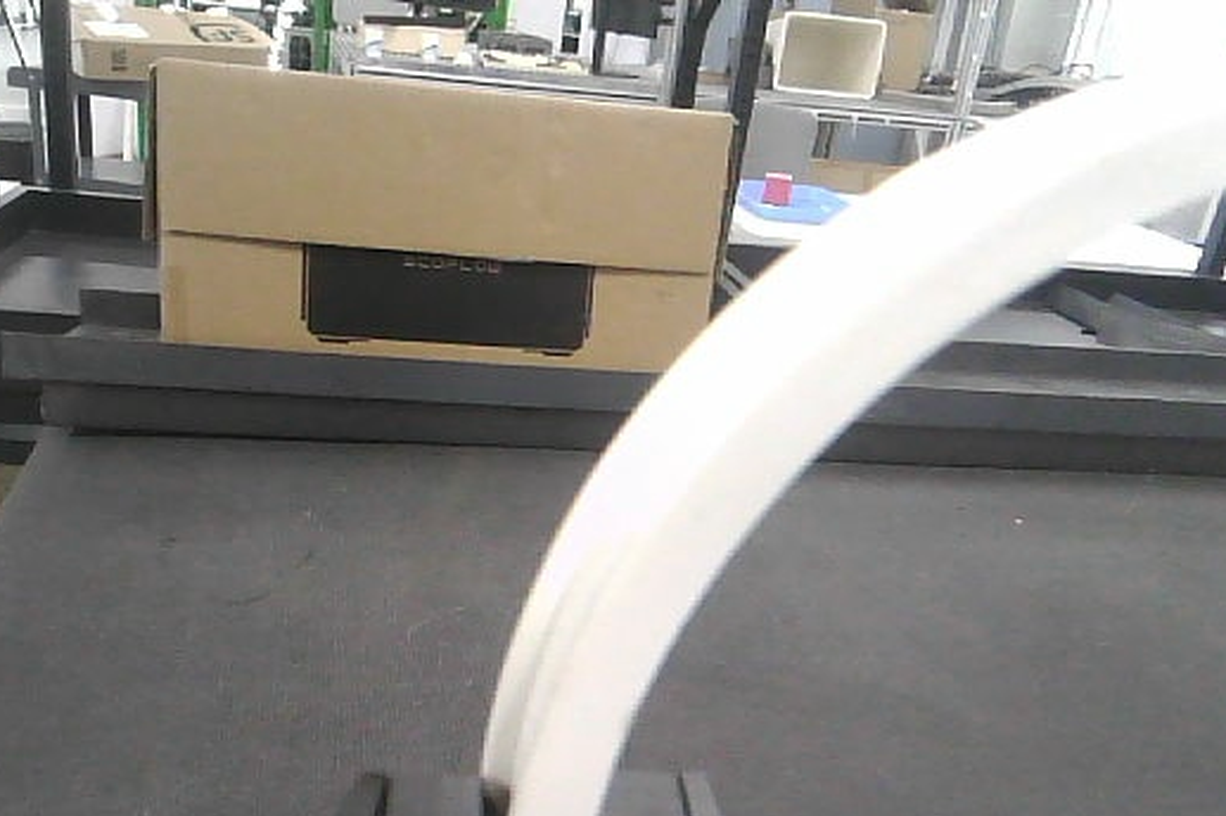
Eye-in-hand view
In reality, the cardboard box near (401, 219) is 21.4 cm wide.
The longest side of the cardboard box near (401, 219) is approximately 45.3 cm.
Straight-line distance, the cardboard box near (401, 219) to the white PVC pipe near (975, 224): 88.7 cm.
